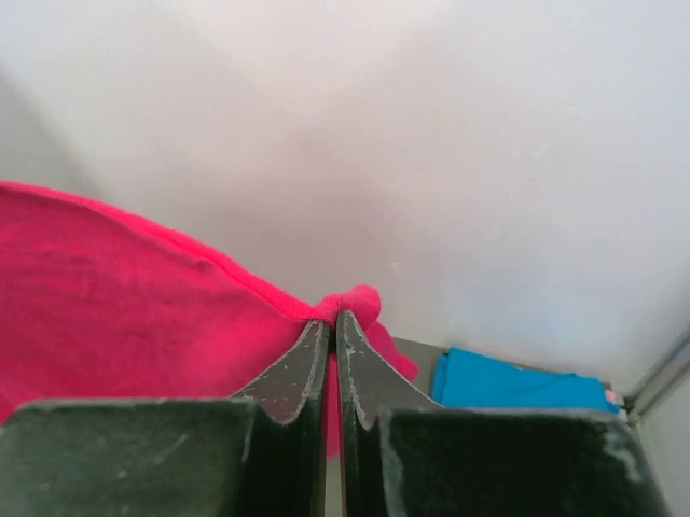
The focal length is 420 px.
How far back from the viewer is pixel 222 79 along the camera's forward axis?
0.523 meters

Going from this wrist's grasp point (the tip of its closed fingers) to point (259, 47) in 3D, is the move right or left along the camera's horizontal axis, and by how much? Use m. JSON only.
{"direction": "left", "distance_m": 0.095}

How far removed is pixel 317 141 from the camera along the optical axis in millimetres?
547

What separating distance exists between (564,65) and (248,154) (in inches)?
15.56

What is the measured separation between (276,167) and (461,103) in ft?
0.852

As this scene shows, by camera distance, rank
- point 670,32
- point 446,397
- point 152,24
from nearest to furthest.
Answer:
point 670,32 < point 152,24 < point 446,397

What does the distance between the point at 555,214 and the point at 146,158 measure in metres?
0.589

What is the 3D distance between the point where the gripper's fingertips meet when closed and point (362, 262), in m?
0.518

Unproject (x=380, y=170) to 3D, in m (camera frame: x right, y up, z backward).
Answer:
(0.046, 0.119, -0.550)

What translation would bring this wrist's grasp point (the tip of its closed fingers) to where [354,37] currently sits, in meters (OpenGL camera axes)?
(0.014, 0.262, -0.302)

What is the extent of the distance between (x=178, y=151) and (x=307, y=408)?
624mm

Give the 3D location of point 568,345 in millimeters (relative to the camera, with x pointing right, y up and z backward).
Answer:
(355, -132, -666)

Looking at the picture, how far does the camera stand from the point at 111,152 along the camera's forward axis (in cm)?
65.4

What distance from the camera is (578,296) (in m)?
0.601

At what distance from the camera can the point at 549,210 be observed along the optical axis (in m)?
0.525

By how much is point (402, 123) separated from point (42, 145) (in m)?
0.593

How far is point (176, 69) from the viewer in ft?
1.738

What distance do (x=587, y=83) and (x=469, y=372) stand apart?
425 millimetres

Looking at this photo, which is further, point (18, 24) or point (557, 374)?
point (557, 374)

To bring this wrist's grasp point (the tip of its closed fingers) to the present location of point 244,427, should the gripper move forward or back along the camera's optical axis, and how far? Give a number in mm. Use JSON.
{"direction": "back", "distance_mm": 117}

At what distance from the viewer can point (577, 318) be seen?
62.6 centimetres

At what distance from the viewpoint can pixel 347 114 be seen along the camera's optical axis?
1.677ft

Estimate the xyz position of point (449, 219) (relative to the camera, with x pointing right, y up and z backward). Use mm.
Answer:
(141, 58, -572)

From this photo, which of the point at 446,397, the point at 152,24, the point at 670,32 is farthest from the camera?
the point at 446,397

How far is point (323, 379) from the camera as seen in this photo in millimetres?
88

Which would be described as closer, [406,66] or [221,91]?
[406,66]

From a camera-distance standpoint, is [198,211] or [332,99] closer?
[332,99]
